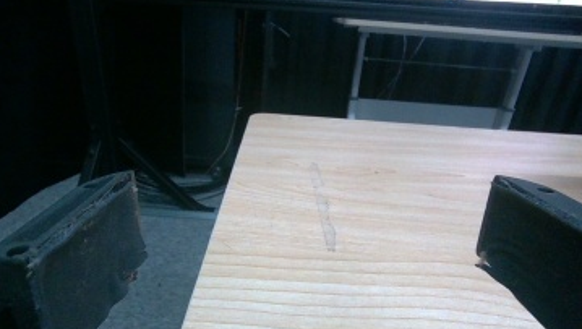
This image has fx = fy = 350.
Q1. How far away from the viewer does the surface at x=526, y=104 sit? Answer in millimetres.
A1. 1503 mm

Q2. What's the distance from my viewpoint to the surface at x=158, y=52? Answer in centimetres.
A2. 119.3 cm

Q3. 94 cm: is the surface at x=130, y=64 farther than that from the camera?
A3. yes

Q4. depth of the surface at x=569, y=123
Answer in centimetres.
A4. 153.9 cm

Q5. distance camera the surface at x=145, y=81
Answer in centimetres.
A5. 122.5 cm

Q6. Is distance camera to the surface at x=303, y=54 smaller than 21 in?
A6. no

